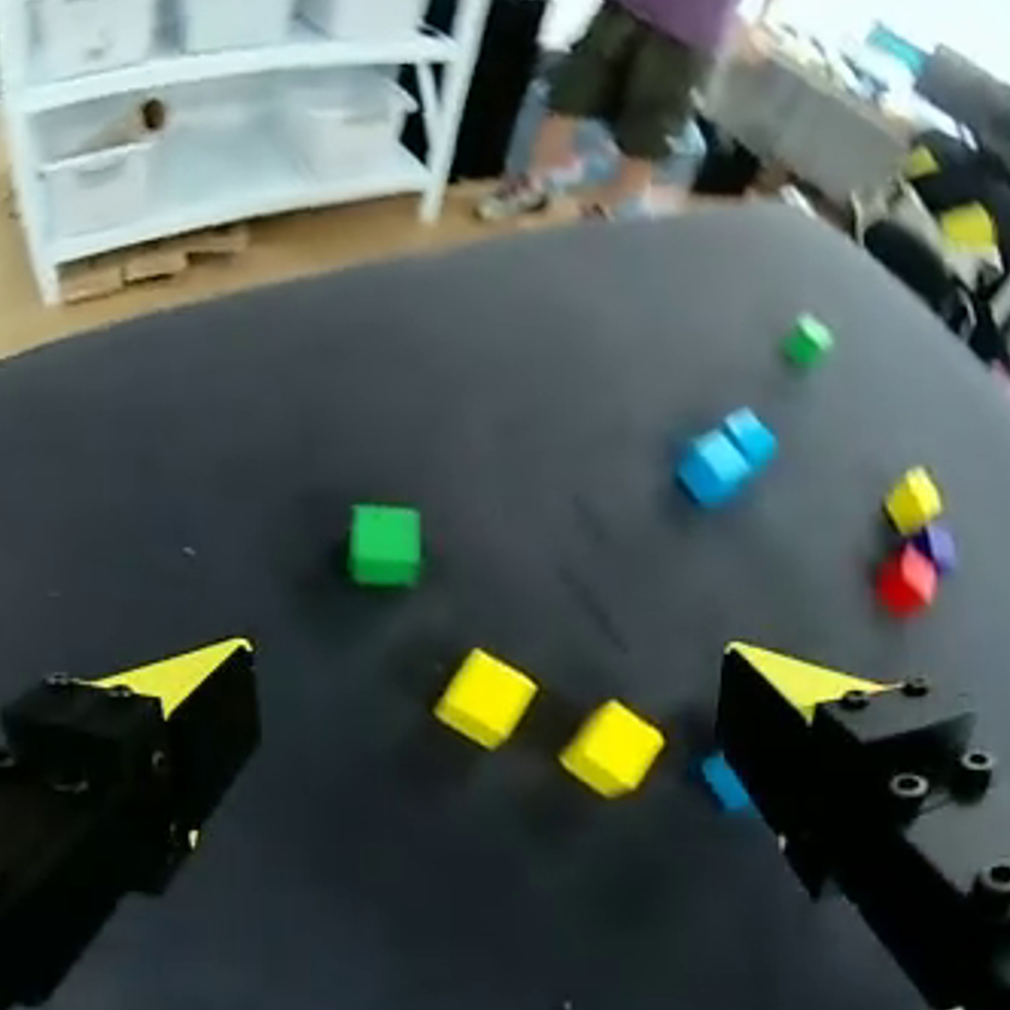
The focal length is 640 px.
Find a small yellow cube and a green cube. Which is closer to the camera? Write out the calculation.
Small yellow cube: pixel (914, 503), depth ~ 40.5 cm
Green cube: pixel (384, 539), depth ~ 30.0 cm
Comparison: 30.0 < 40.5
Answer: green cube
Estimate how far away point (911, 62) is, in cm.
222.7
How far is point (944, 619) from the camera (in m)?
0.369
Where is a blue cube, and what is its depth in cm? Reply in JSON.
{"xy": [710, 466], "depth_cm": 37.8}
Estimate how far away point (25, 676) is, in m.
0.228
